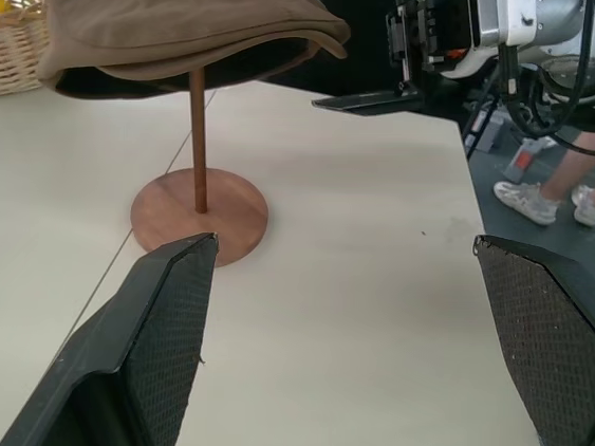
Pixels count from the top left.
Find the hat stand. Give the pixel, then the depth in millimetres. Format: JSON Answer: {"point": [198, 184], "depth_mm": 388}
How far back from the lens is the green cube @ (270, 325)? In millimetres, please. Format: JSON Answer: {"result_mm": null}
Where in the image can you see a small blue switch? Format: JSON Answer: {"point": null}
